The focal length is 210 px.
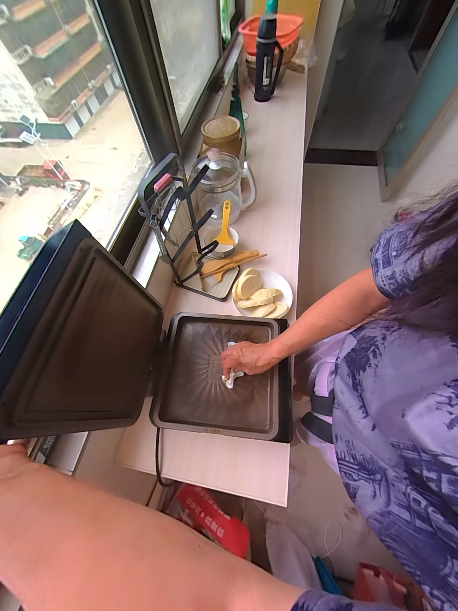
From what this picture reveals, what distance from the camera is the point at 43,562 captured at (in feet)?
0.46

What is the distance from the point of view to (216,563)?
155 mm

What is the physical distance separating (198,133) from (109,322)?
759mm

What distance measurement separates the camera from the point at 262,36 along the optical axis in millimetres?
1081

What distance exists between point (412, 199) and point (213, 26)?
1.59 m

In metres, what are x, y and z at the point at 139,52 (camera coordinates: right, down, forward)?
(-0.214, -0.601, 0.508)

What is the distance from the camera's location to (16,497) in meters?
0.17

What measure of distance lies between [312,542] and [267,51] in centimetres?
237.0

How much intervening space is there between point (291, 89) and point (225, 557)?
207.0cm

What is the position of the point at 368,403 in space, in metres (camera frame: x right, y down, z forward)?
(0.157, 0.110, 0.239)

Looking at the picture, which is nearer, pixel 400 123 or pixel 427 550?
pixel 427 550

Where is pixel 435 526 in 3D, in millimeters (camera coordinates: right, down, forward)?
(139, 148, 143)

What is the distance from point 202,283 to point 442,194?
1.85 meters

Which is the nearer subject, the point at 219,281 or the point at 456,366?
the point at 456,366

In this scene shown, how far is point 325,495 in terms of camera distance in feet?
3.32

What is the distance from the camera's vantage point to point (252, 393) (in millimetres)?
488

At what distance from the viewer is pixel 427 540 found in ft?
0.49

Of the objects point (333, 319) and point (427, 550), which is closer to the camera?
point (427, 550)

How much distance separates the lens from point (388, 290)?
11.03 inches

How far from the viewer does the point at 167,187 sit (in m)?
0.52

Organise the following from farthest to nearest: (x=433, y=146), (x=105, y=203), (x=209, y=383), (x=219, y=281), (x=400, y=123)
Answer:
(x=400, y=123) > (x=433, y=146) > (x=105, y=203) > (x=219, y=281) > (x=209, y=383)

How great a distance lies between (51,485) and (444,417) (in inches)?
12.47

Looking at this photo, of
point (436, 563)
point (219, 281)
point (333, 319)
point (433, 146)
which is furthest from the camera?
point (433, 146)
